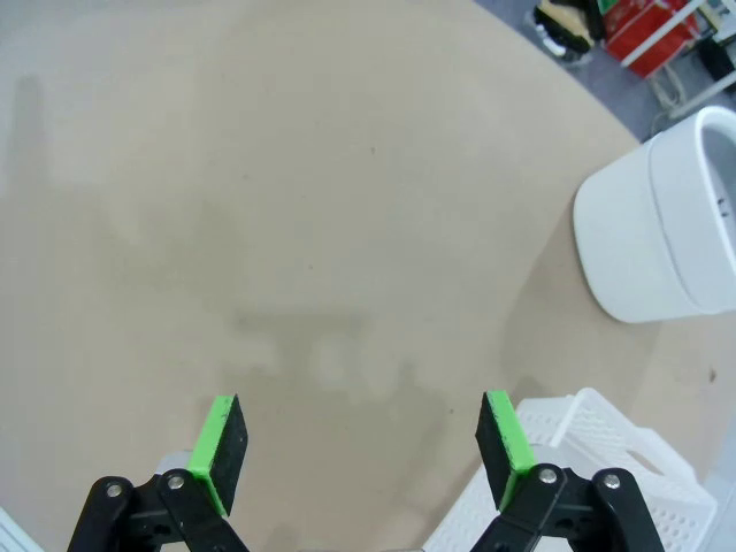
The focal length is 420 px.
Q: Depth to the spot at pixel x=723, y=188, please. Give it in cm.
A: Approximately 24.2 cm.
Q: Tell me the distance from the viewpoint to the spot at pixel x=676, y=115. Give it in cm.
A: Roughly 149.1 cm.
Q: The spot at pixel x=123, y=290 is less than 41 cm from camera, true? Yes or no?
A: yes
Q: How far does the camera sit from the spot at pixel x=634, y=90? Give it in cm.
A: Looks like 152.8 cm.
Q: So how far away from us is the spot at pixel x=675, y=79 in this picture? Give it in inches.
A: I'd estimate 60.4 in.
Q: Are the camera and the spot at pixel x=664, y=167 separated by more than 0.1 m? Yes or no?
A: yes
